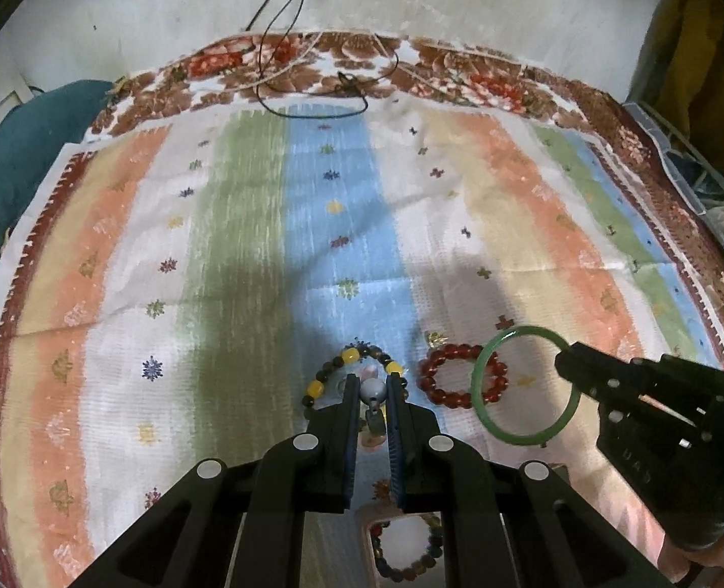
- the surface at column 213, row 410/the striped cloth @ column 518, row 188 farther from lens: striped cloth @ column 518, row 188
- viewer distance to the floral bedspread @ column 447, row 61 (centimetres): 58.8
- farther from lens, the surface at column 496, row 325 or the surface at column 637, row 275: surface at column 637, row 275
- point-to-point distance the surface at column 434, row 49–the floral bedspread @ column 447, row 61 (centimetres): 5.1
